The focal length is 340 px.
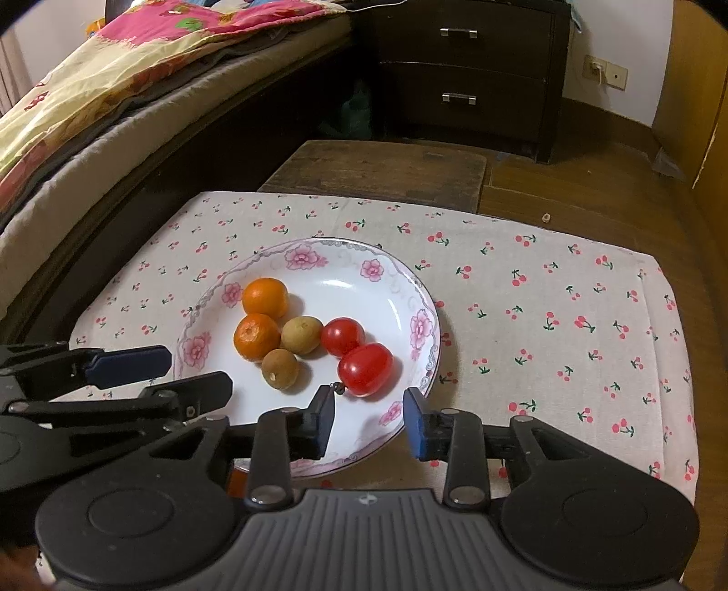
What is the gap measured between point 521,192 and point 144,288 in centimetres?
81.9

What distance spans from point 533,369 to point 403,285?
111 mm

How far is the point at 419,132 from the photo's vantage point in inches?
34.94

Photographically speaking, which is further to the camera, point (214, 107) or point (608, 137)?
point (608, 137)

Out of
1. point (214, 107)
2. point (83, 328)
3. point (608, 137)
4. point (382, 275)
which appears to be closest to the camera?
point (382, 275)

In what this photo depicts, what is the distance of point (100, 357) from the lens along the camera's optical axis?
13.0 cm

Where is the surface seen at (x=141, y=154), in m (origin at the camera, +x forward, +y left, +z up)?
(0.325, 0.287, 0.207)

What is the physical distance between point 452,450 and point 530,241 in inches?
10.16

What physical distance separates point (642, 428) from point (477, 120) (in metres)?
0.887

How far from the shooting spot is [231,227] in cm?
35.1

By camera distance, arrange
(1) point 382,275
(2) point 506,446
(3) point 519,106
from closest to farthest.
(2) point 506,446
(1) point 382,275
(3) point 519,106

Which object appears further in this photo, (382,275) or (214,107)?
(214,107)

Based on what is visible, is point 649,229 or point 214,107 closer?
point 214,107

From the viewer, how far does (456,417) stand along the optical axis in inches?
3.80

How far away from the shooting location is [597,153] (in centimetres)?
85.4

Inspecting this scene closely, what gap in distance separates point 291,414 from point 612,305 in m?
0.269

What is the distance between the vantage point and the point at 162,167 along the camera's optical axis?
364 millimetres

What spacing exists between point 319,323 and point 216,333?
0.086 metres

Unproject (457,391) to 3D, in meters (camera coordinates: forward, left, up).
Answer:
(0.217, -0.060, -0.050)

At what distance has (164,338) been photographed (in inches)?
10.54

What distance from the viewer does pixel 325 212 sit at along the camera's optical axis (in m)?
0.337

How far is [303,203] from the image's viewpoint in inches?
13.85

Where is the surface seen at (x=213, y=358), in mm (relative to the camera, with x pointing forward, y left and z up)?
(237, 116, -32)
